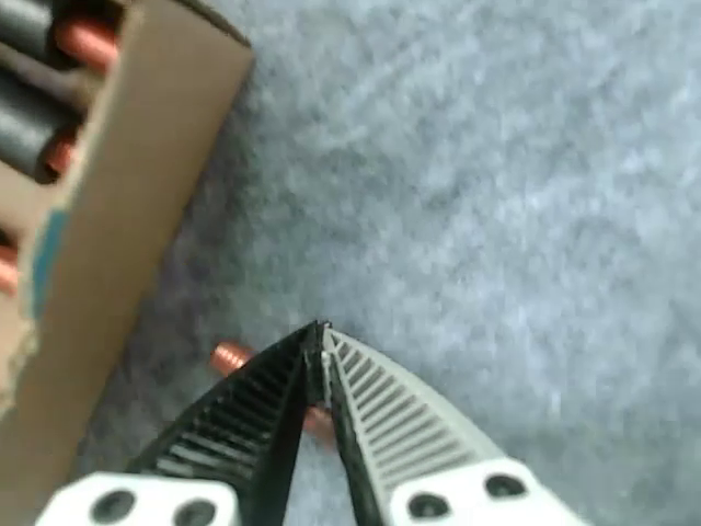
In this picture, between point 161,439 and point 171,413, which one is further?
point 171,413

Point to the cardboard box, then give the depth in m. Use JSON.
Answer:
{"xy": [122, 186], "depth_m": 0.080}

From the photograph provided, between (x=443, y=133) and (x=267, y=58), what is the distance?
42 mm

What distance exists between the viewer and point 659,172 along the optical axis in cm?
10.6

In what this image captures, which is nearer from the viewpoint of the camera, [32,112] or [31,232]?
[32,112]

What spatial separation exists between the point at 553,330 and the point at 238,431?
74 millimetres

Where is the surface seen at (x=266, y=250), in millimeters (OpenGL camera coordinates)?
(-20, 3, -119)

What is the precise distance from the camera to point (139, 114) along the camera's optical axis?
73mm

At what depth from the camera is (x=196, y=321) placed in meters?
0.125

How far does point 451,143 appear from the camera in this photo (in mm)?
109

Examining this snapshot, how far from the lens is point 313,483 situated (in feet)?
0.435

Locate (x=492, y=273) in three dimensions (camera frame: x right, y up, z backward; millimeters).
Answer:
(33, -3, -115)

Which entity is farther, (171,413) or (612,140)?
(171,413)

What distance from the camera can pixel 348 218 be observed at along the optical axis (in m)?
0.115

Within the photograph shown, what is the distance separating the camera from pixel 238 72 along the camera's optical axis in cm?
10.3

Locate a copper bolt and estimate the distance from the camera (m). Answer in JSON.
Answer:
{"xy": [231, 355], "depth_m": 0.123}

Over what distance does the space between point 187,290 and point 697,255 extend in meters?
0.118

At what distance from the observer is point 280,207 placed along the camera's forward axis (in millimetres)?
116

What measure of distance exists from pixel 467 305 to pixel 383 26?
64 mm
